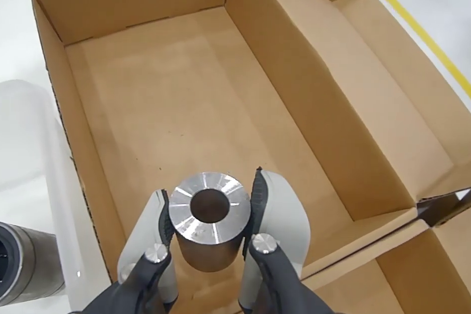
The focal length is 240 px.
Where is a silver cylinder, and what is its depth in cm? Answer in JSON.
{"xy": [212, 200], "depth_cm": 12.0}
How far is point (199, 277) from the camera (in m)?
0.200
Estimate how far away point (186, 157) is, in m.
0.233
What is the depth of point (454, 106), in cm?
29.5
